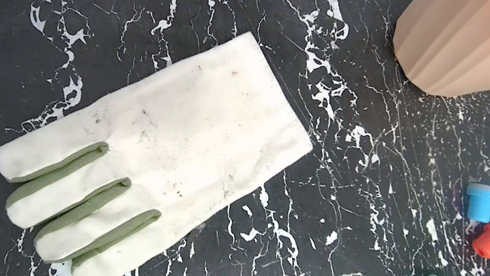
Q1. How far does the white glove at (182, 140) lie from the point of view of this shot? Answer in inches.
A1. About 11in from the camera.

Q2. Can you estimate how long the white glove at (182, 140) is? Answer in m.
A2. Around 0.25m long.

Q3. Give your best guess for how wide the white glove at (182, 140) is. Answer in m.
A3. Around 0.13m, I'd say.

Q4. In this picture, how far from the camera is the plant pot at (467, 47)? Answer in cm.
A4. 26cm.

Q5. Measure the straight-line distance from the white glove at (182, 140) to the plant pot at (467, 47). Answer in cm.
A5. About 26cm.

